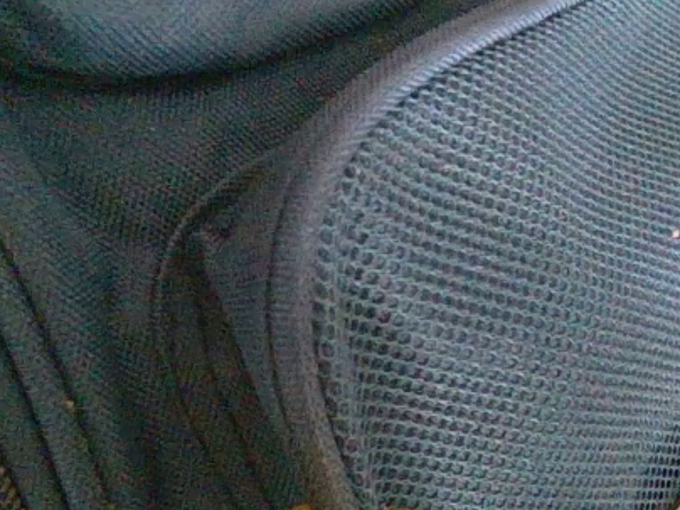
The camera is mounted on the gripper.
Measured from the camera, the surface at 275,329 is 8cm away.
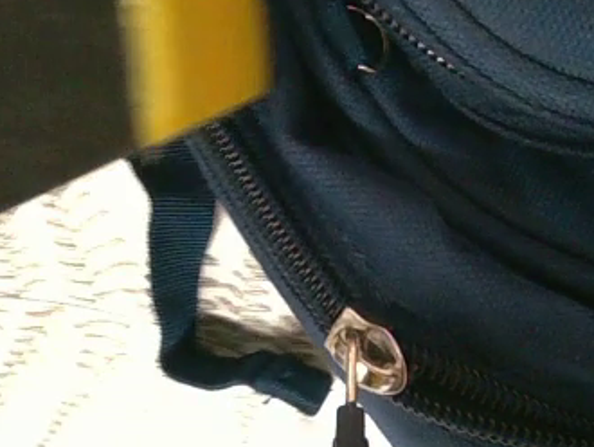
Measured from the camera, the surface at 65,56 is 7cm away.
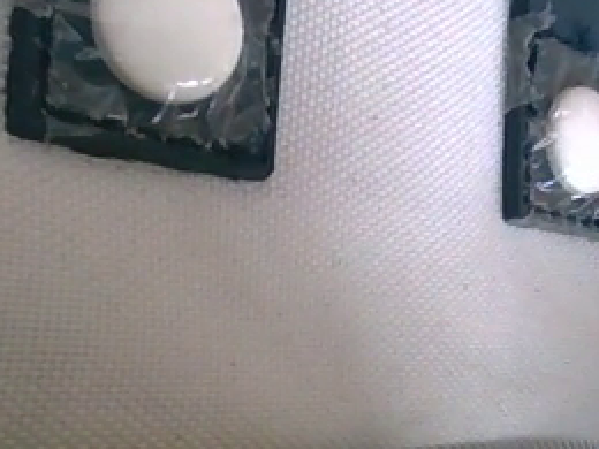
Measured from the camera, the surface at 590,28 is 11cm away.
